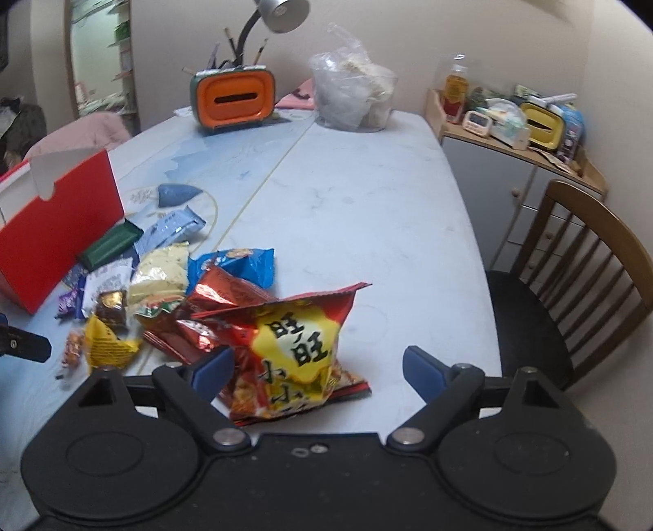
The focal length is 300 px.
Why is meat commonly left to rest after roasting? Resting allows the juices to redistribute, so that the meat remains moist when it is carved.
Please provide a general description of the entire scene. A robot gripper faces a white table on which a number of colourful snack packets are gathered beside a red and white box. A lamp, an orange object and a clear plastic bag stand towards the far end of the table. A wooden chair and a cabinet with assorted items on top are on the right.
Is it pixel (269, 399) or the wooden chair near (580, 261) that's closer to the camera? Pixel (269, 399).
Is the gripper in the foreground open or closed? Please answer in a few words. The gripper is open.
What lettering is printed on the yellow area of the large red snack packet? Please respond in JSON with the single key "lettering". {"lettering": "BBQ"}
